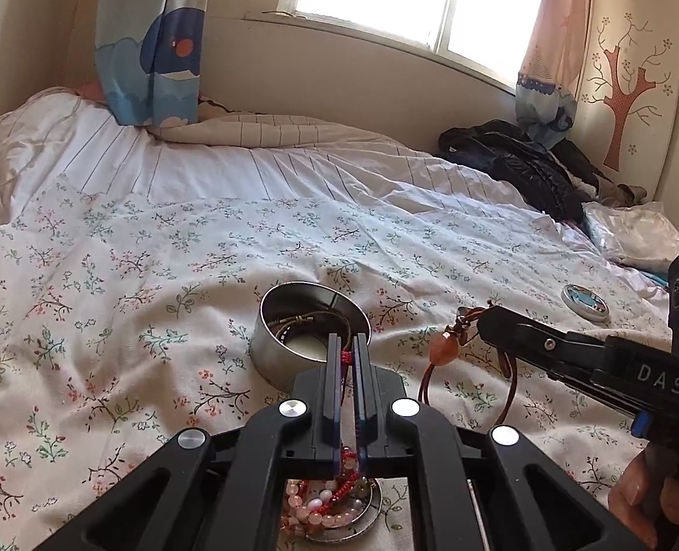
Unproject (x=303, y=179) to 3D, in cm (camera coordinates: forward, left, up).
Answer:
(71.1, 8.1, 21.8)

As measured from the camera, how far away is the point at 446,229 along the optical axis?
63.9 centimetres

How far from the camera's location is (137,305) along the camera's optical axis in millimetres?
268

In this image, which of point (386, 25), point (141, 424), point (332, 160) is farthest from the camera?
point (386, 25)

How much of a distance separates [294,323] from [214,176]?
0.473 m

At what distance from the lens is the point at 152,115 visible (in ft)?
2.351

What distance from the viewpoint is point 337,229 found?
52.5 centimetres

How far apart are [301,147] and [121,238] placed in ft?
2.033

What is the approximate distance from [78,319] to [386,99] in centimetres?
116.7

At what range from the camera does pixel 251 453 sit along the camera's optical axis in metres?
0.063

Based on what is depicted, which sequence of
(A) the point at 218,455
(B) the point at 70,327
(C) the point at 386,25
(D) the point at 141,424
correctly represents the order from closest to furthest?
(A) the point at 218,455
(D) the point at 141,424
(B) the point at 70,327
(C) the point at 386,25

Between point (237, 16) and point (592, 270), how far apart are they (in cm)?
126.9

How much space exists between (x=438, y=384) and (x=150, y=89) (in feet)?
3.144

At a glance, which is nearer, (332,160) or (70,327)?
(70,327)

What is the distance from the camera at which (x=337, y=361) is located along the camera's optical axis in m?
0.108

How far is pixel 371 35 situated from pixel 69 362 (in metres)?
1.242

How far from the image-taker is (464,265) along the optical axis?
47.5cm

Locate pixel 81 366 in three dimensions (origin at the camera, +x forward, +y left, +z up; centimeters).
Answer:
(21.6, 23.1, -8.5)

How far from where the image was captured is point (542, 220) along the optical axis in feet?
2.501

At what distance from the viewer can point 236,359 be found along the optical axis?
0.265 metres

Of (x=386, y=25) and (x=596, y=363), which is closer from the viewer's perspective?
(x=596, y=363)

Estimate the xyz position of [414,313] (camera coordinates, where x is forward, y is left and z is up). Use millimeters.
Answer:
(346, -81, -42)

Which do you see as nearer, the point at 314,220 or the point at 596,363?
the point at 596,363
